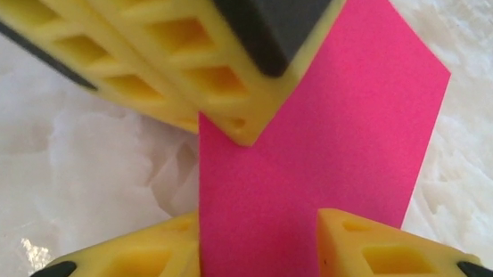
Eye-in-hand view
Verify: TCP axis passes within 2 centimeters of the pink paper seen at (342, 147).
No
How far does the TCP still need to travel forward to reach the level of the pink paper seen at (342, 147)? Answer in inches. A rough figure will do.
The pink paper seen at (342, 147) is 2 inches ahead.
